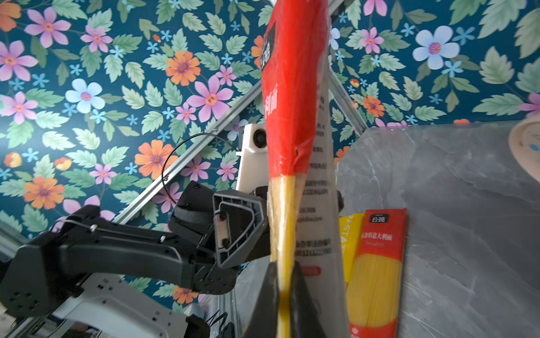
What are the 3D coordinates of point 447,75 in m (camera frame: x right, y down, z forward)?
(0.373, -0.186, 0.426)

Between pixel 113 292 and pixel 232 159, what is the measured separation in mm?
439

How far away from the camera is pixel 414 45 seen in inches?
17.21

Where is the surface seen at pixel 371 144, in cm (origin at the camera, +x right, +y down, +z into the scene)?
(30.3, -5.9, 64.9)

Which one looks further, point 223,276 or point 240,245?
point 223,276

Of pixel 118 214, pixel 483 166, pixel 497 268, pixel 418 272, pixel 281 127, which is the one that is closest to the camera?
pixel 281 127

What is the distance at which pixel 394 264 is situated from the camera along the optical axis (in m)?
0.32

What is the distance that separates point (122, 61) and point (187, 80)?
174 mm

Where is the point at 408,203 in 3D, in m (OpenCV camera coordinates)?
(0.267, 0.082, 0.404)

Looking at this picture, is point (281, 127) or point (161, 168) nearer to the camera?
point (281, 127)

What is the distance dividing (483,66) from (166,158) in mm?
829

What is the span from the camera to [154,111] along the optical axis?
591 millimetres

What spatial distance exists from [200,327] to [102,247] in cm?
27.2

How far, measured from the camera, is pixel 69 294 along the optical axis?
0.27 metres

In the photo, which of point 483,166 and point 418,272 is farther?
point 483,166

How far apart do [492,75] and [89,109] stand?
3.218 ft

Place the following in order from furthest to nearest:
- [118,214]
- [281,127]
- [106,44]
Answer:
1. [118,214]
2. [106,44]
3. [281,127]

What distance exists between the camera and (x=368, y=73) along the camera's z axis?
0.59 meters

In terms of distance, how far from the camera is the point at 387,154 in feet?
1.83

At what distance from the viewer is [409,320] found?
10.83 inches

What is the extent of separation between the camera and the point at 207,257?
26.5cm

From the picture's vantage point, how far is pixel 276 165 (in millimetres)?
85

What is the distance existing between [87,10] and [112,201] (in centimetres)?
50.2
